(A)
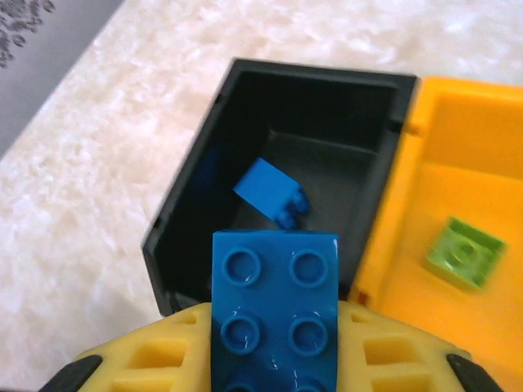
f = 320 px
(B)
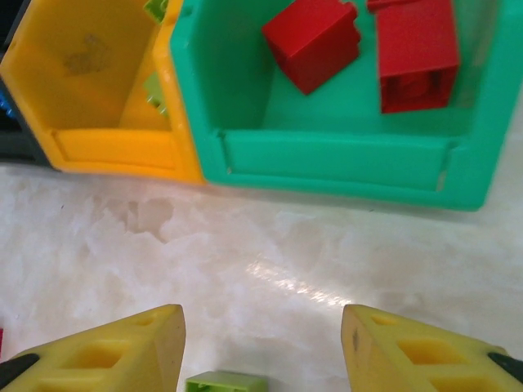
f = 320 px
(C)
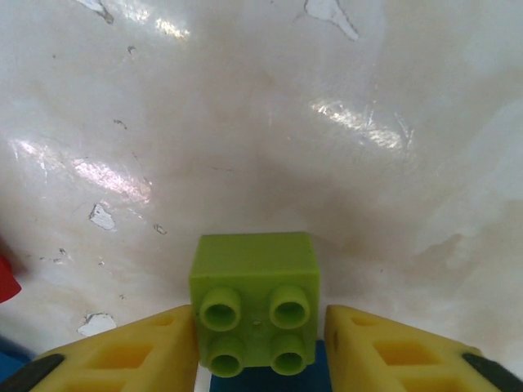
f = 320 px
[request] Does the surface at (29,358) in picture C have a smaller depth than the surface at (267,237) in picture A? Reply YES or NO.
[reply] NO.
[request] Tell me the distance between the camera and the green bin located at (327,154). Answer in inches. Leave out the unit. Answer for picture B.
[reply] 5
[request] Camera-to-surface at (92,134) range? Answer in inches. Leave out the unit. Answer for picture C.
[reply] 3
